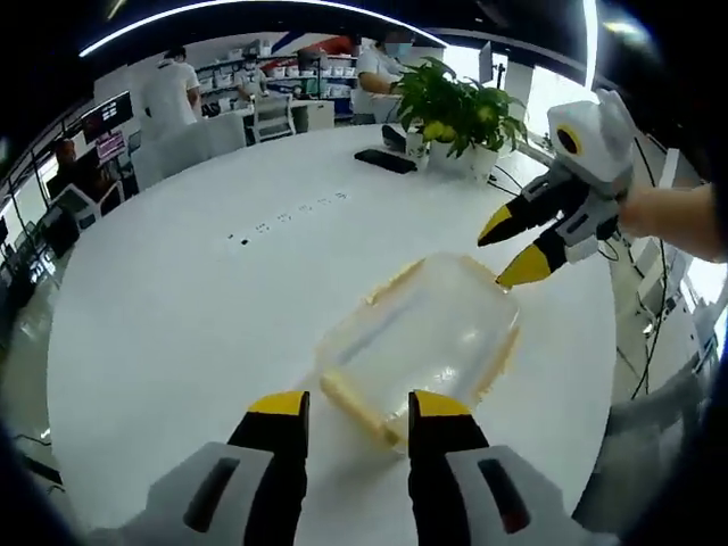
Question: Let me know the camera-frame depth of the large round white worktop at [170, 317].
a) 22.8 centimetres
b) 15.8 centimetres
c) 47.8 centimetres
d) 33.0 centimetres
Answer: a

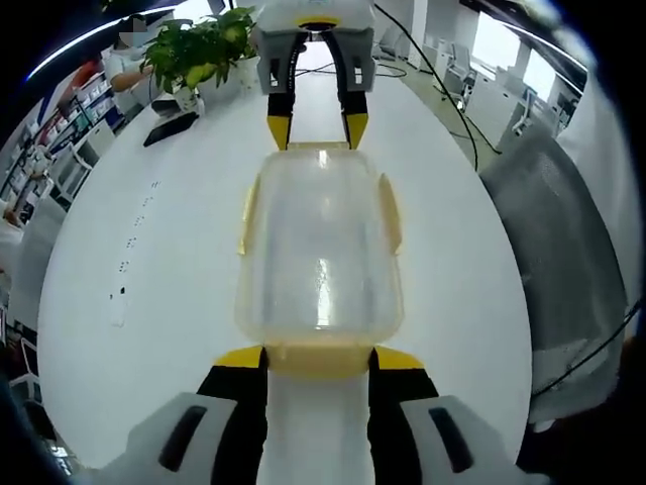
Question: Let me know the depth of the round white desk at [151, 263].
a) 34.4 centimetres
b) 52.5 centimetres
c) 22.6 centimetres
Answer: c

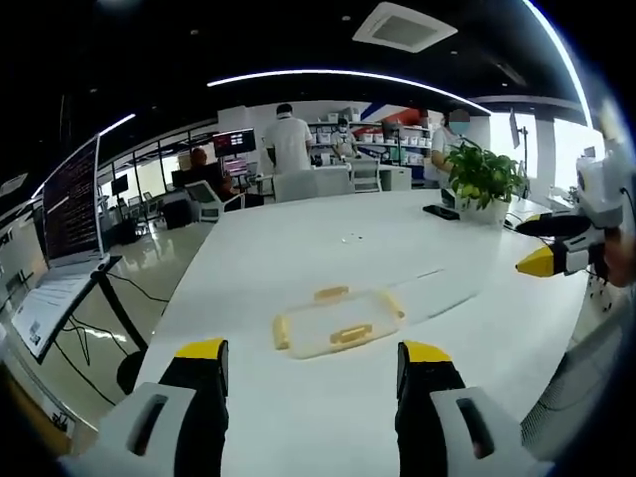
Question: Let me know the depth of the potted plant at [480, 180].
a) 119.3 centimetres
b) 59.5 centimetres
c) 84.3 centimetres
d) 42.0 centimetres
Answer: b

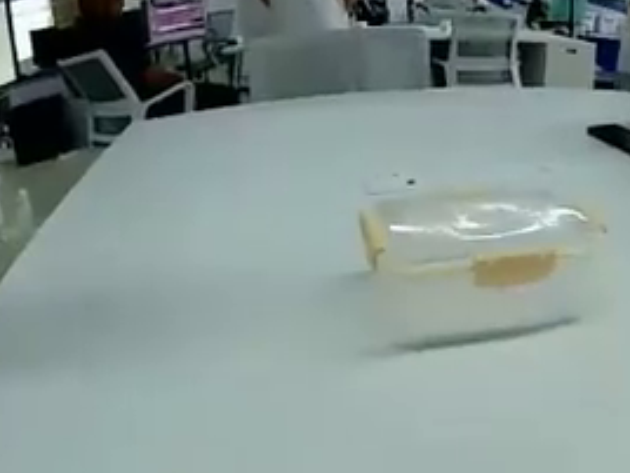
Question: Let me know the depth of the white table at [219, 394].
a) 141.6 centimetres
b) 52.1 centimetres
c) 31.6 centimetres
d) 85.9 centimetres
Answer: c

